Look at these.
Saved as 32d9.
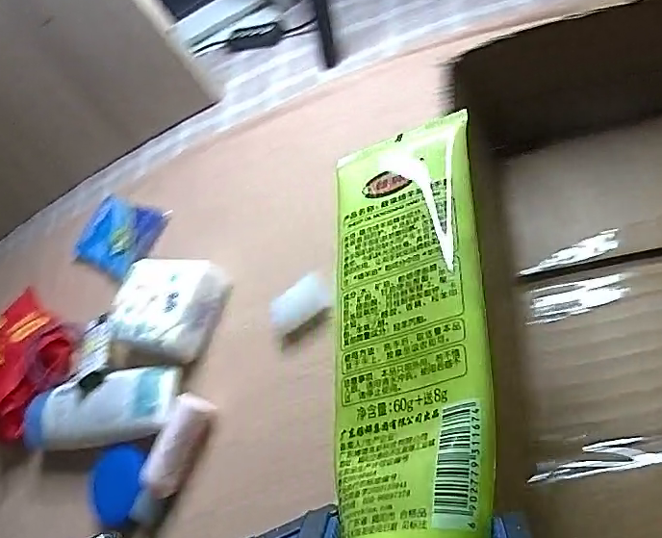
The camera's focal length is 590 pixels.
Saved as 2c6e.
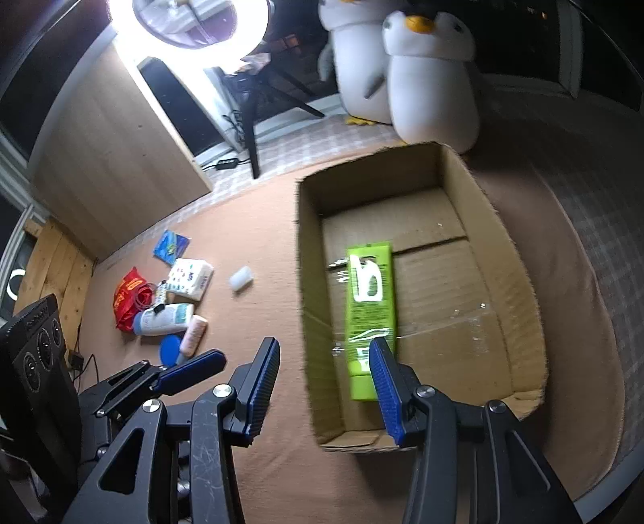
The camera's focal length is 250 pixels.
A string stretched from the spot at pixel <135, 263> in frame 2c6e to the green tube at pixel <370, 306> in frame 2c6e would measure 21.1in.
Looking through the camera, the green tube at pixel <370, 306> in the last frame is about 8.5in away.
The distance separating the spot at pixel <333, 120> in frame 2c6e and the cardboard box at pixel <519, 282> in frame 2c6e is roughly 16.8in.
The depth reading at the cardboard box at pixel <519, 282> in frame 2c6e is 5.7in.
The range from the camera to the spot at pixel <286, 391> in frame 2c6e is 9.0in.
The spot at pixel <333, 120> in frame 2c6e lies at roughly 16.1in from the camera.
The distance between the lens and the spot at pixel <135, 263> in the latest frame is 17.9in.
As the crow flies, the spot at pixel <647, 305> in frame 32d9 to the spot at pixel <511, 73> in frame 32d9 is 4.7in.
